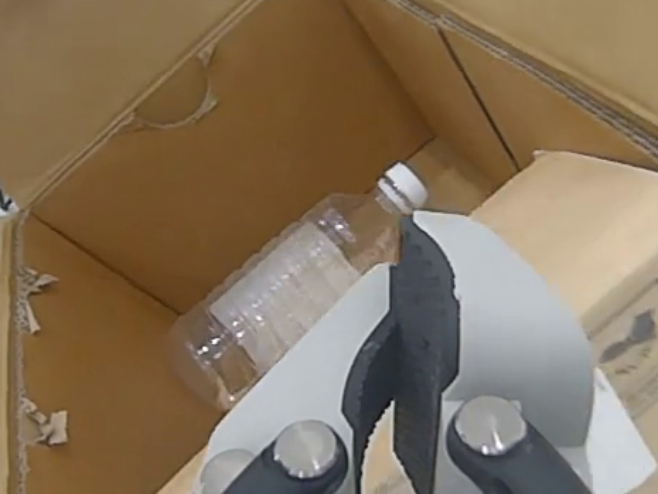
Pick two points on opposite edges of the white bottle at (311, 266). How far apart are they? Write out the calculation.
True size ≈ 18.1 cm
Edge pixels: (186, 380), (413, 174)
Apparent size = √((413 − 186)² + (380 − 174)²) = 307 px
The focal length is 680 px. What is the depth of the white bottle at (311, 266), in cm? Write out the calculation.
Depth = focal length × true size / apparent size = 680 × 18.1 / 307 = 40.1 cm
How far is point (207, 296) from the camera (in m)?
0.42
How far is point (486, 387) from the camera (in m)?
0.09
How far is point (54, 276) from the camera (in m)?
0.36
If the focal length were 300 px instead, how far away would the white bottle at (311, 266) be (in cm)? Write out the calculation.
Depth = focal length × true size / apparent size = 300 × 18.1 / 307 = 17.7 cm
